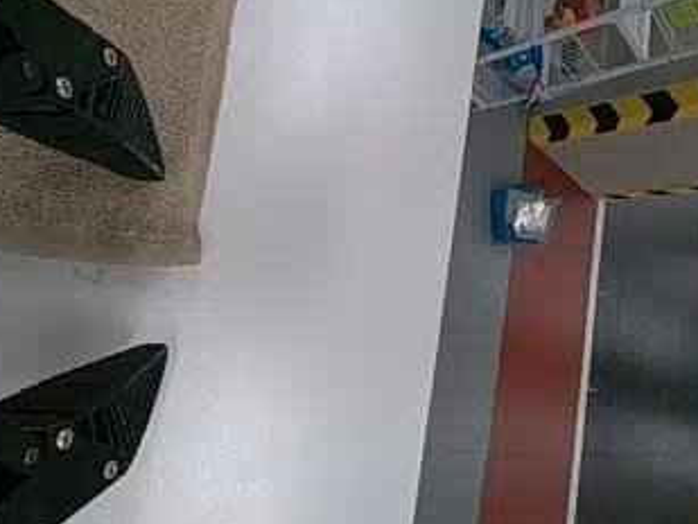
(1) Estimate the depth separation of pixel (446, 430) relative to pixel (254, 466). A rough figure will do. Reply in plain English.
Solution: My estimate is 1.5 m.
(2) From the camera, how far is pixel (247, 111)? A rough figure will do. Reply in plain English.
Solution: Its depth is about 0.2 m.
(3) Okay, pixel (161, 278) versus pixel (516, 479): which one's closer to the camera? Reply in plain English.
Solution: The nearer one is pixel (161, 278).
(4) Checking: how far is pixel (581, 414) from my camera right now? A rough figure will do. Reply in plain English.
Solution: The depth is 2.5 m.
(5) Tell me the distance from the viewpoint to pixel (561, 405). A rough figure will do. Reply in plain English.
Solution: Somewhere near 2.4 m.
